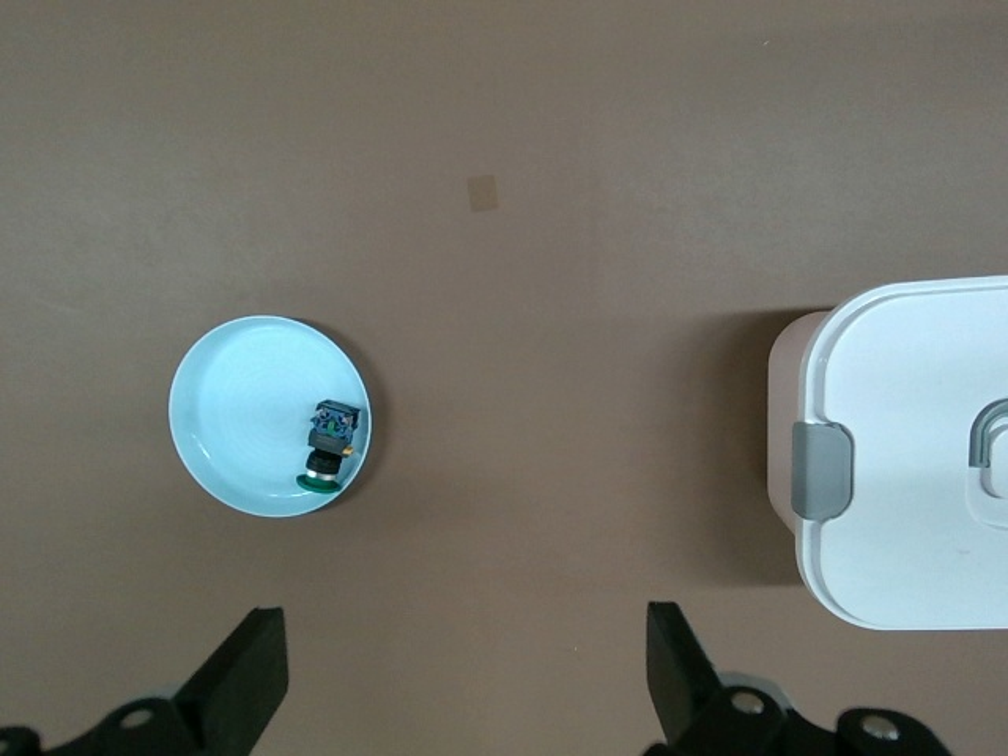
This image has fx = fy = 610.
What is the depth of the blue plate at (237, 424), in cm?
55.6
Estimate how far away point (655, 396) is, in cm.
54.9
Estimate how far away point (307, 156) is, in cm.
53.1
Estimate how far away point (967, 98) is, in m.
0.50
